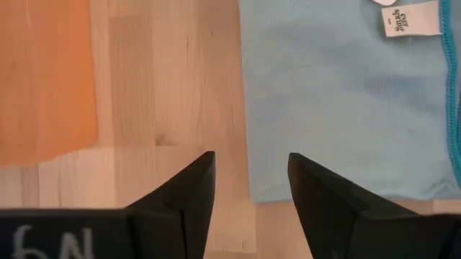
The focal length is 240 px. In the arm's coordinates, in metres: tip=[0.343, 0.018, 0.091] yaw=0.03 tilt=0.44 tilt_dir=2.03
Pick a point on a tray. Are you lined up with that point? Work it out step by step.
Tray: pixel (43, 79)
Spot straight below the gripper: (266, 155)
Gap right in the picture: about -0.192 m
Gap up in the picture: about 0.066 m
Picture right, in the arm's axes = (cos(yaw), sin(yaw)) = (cos(0.03), sin(0.03)) = (1.000, 0.030)
Picture up, in the arm's axes = (-sin(yaw), cos(yaw)) = (-0.030, 1.000)
Move = gap right * picture right + gap up * picture up = -0.192 * (1.000, 0.030) + 0.066 * (-0.030, 1.000) = (-0.194, 0.060) m
Target = tip + move = (0.343, 0.018) + (-0.194, 0.060) = (0.149, 0.078) m
Length of the move = sqrt((-0.194)^2 + 0.060^2) = 0.203 m
Lined up (within 0.02 m)? 0.203 >= 0.02, so no
